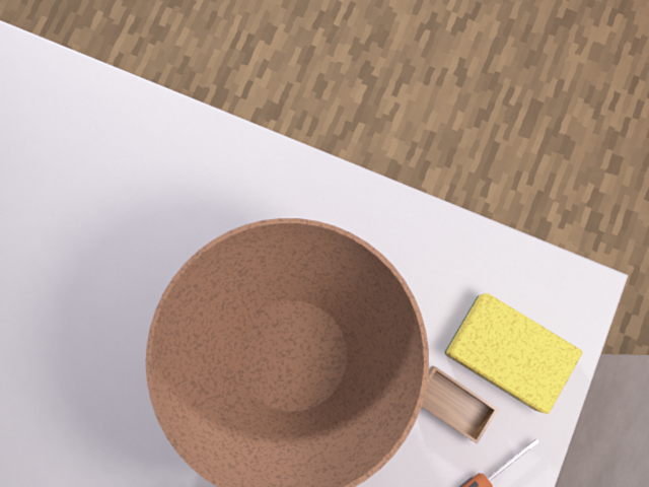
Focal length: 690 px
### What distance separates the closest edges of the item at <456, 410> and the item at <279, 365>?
42 millimetres

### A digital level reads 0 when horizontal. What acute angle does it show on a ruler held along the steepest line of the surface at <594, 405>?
90 degrees

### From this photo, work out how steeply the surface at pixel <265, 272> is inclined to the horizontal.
60 degrees

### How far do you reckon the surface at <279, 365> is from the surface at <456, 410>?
171 millimetres

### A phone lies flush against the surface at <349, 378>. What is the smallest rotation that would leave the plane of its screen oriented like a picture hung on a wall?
35 degrees

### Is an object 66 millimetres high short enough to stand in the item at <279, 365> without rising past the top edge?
yes

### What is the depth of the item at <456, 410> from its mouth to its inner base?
20 millimetres

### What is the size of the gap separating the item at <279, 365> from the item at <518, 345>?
62 millimetres

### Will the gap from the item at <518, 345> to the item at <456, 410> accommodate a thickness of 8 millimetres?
yes

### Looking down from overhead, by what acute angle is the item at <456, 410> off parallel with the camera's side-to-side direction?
34 degrees

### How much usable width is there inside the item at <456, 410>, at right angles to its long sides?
32 millimetres

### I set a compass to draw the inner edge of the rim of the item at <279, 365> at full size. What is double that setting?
213 millimetres

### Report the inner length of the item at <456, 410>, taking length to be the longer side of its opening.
64 millimetres

